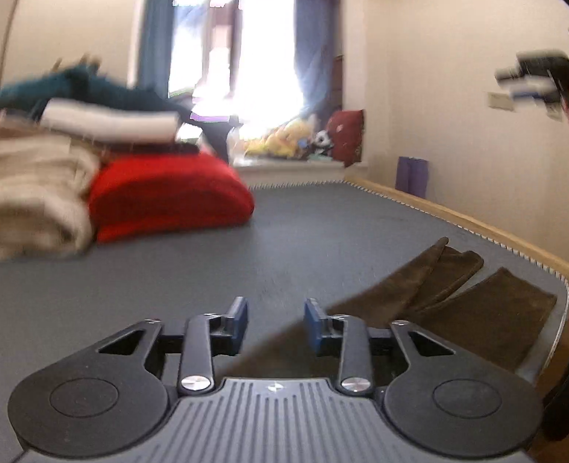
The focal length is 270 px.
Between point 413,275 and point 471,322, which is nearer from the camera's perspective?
point 471,322

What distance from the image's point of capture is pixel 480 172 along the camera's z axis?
1.320 metres

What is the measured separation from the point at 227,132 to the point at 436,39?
62.77 inches

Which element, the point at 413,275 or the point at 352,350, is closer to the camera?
the point at 352,350

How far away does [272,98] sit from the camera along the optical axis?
2207mm

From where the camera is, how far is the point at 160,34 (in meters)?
1.506

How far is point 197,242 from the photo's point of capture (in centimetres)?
84.6

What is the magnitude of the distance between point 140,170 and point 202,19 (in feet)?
4.463

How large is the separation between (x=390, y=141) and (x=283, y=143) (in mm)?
848

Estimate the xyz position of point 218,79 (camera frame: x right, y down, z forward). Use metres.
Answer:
(-0.569, -1.335, 2.091)

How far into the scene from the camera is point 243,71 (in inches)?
83.19

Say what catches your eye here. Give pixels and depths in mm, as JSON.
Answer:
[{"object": "wooden bed rail", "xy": [469, 223], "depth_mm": 1013}, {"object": "red quilt", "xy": [165, 194], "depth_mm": 827}]

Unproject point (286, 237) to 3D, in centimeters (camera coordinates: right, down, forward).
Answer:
(0.7, 1.9, 92.6)

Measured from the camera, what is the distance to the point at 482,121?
1225 millimetres

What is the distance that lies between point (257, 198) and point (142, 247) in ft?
2.278

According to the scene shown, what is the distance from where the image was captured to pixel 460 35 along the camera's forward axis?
1.145 m

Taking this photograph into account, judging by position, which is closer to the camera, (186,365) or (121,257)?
(186,365)

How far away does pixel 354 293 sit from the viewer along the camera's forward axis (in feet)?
2.034
